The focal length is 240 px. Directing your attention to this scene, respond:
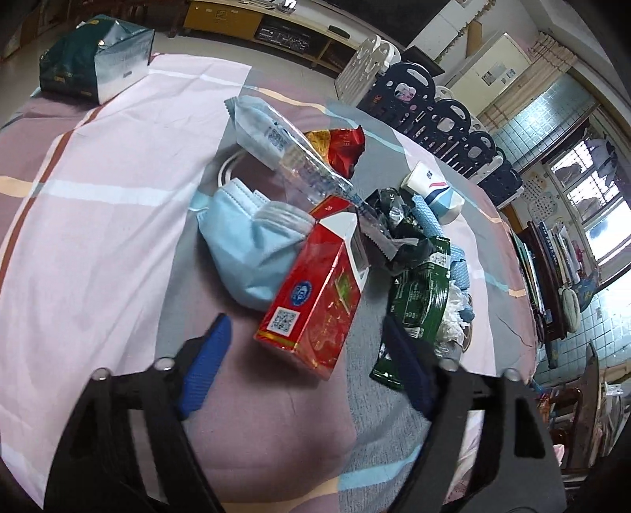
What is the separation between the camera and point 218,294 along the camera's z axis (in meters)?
0.138

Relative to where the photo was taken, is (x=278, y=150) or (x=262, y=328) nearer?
(x=262, y=328)

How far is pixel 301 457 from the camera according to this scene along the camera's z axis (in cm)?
11.0

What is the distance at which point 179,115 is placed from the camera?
183 mm

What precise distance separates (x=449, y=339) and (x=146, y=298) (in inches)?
9.67

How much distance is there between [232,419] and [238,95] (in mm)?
311

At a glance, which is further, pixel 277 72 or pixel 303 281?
pixel 277 72

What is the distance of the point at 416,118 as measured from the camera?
48.19 inches

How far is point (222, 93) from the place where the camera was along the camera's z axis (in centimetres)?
22.7

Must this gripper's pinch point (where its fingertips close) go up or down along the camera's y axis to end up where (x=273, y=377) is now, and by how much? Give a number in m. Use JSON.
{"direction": "down", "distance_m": 0.039}

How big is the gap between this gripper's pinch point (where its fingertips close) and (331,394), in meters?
0.061

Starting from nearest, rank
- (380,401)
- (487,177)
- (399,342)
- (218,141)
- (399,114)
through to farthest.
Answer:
(399,342)
(380,401)
(218,141)
(399,114)
(487,177)

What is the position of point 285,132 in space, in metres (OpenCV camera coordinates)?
(-0.013, -0.081, 0.147)

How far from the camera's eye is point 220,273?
123mm

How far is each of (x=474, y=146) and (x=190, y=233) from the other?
190.0 cm

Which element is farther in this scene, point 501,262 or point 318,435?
point 501,262

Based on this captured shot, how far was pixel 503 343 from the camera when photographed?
0.277m

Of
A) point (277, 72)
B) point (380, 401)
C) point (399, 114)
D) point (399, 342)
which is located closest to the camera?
point (399, 342)

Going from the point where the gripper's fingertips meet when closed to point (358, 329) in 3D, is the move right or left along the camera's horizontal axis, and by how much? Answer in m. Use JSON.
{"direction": "right", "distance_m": 0.040}

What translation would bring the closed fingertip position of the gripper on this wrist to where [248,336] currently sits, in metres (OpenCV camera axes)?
(-0.034, 0.014, 0.005)

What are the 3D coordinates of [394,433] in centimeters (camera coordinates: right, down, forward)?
(6.9, 13.9, 14.0)

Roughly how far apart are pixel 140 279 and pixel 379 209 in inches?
6.88

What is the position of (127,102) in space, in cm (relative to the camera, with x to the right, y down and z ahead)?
(-18.4, -15.7, 16.2)

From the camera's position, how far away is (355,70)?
1.336 meters

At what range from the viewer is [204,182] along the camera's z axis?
166mm

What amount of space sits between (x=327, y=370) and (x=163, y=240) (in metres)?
0.124
